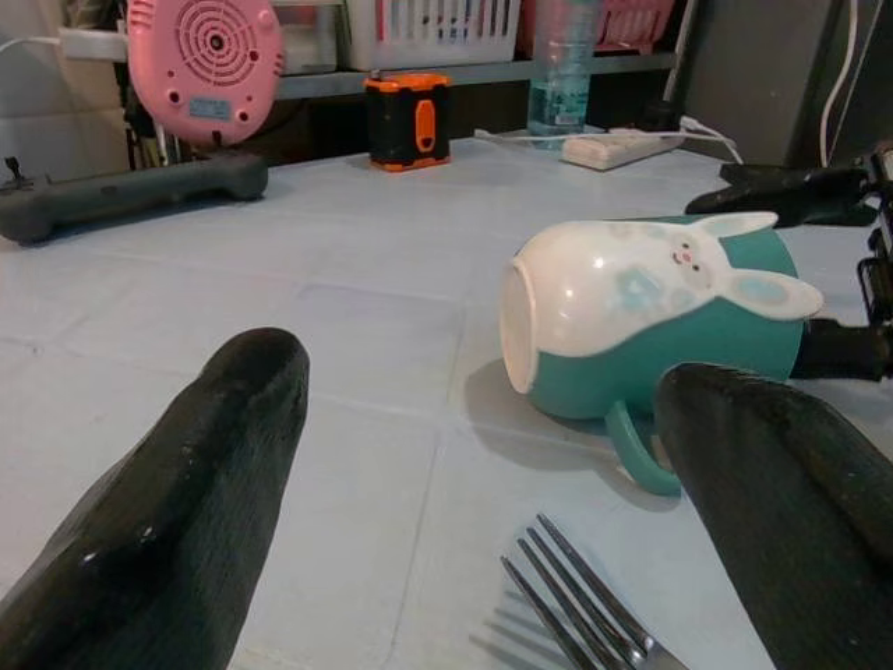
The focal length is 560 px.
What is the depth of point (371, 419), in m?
0.24
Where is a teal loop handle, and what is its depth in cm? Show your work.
Location: (634, 452)
Endpoints: (608, 412), (666, 495)
Apparent span = sqrt((666 - 608)^2 + (495 - 412)^2) = 101 px
Physical span: about 3.5 cm
Distance from the camera = focal length * physical span / apparent span = 560 * 3.5 / 101 = 19.4 cm
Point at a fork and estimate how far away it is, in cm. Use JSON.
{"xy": [616, 638], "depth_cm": 15.1}
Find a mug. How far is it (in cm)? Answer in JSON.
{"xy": [609, 303], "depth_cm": 19.5}
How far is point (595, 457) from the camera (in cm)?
21.8
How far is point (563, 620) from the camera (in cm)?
15.7
